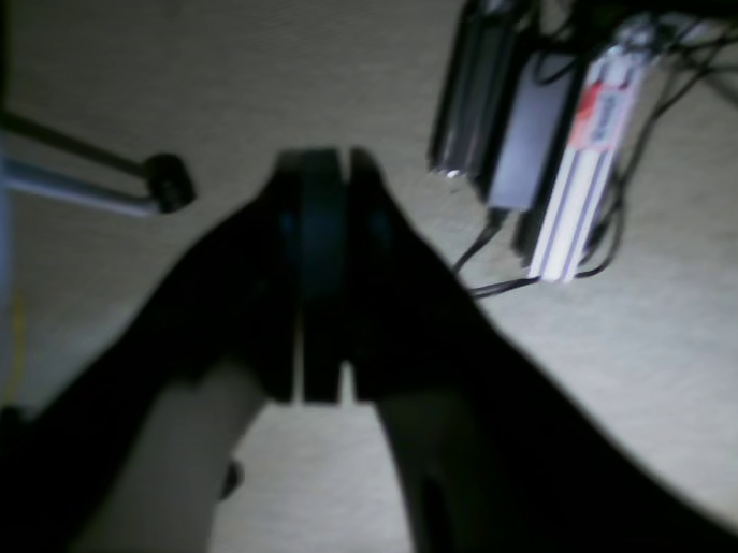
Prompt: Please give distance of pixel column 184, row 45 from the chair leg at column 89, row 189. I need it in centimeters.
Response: It comes to 22.9 centimeters.

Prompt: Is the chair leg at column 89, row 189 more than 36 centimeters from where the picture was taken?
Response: Yes

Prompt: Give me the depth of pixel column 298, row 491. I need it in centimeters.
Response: Somewhere near 112.0 centimeters.

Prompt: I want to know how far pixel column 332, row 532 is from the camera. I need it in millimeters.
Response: Close to 1169 millimeters.

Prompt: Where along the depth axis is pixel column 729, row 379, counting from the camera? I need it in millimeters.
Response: Pixel column 729, row 379 sits about 959 millimeters away.

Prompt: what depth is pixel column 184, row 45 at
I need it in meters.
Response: 0.747 meters or so.

